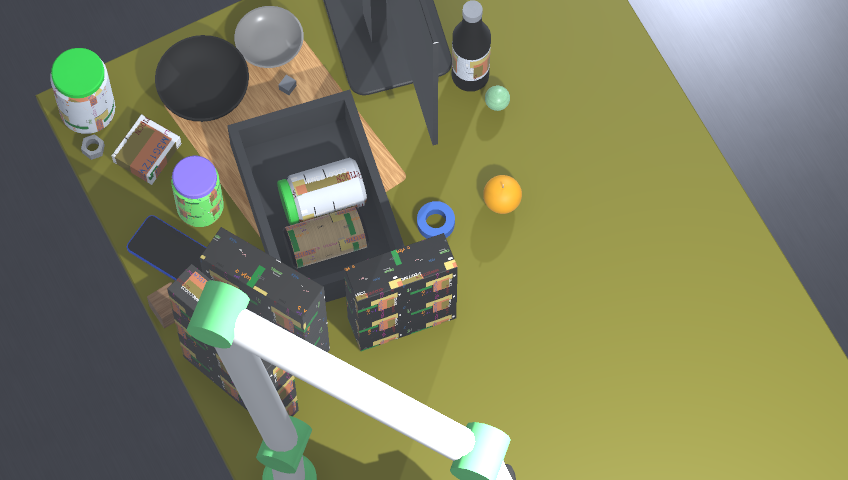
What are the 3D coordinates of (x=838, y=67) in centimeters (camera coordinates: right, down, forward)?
(77.9, -32.4, 527.5)

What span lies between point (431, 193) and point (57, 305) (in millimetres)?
995

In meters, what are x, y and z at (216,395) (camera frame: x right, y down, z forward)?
(-0.316, 0.237, 4.270)

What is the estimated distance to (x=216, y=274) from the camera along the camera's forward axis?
4089 millimetres

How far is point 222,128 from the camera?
174.66 inches

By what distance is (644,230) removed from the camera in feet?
14.339

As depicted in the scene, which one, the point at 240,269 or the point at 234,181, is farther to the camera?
the point at 234,181

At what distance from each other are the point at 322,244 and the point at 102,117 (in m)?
0.414

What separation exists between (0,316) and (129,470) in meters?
0.381

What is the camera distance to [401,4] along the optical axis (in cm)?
418.6

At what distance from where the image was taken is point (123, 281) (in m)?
5.115

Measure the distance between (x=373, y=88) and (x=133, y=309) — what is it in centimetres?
86.5

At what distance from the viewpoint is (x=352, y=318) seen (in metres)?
4.245

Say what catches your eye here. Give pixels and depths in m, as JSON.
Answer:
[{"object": "nut", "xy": [90, 141], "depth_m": 4.419}, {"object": "jar", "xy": [322, 191], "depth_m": 4.311}]

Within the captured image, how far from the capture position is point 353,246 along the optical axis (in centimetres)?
431.1

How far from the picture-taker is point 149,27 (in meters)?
5.308

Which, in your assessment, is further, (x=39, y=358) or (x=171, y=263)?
(x=39, y=358)

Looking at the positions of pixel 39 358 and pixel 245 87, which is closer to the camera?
pixel 245 87
